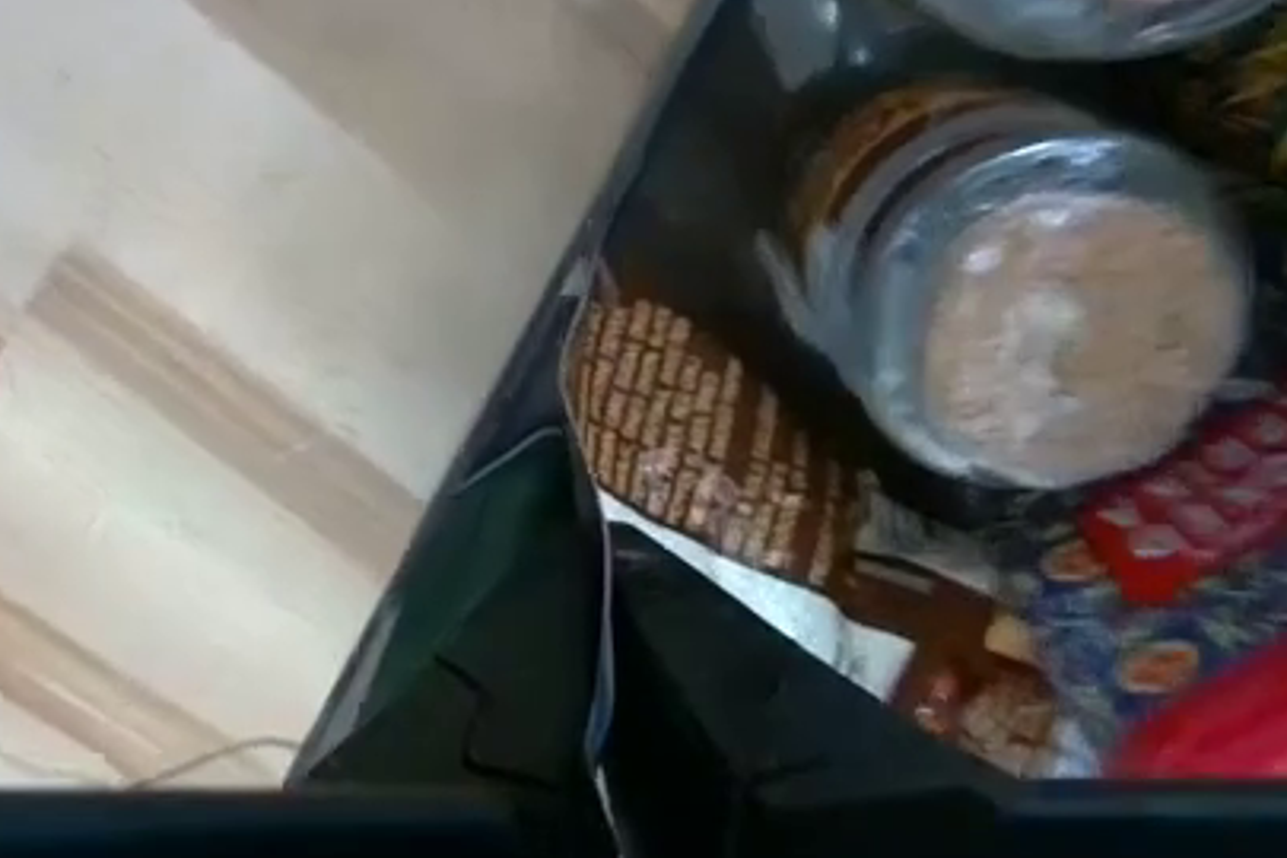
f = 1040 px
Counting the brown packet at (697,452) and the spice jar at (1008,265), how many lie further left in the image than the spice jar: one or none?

one

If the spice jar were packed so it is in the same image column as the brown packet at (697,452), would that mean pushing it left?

yes

